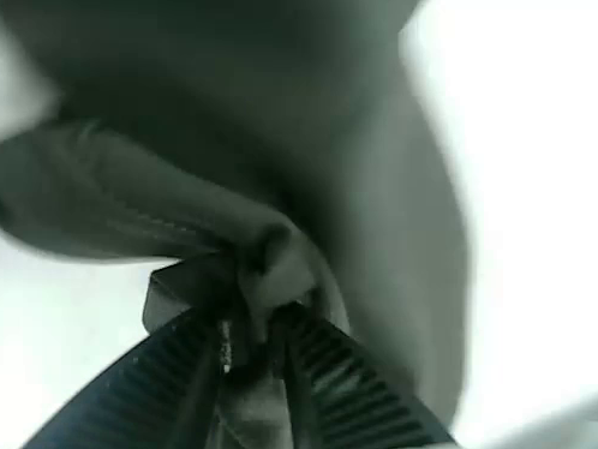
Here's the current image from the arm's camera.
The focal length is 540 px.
point (72,305) distance from lens: 16.4 cm.
point (4,421) / point (448,3) distance: 18.9 cm.
point (532,97) distance from lens: 18.1 cm.
sensor-to-point (455,168) distance: 18.0 cm.
sensor-to-point (4,421) distance: 16.7 cm.
depth reading for point (400,35): 16.3 cm.
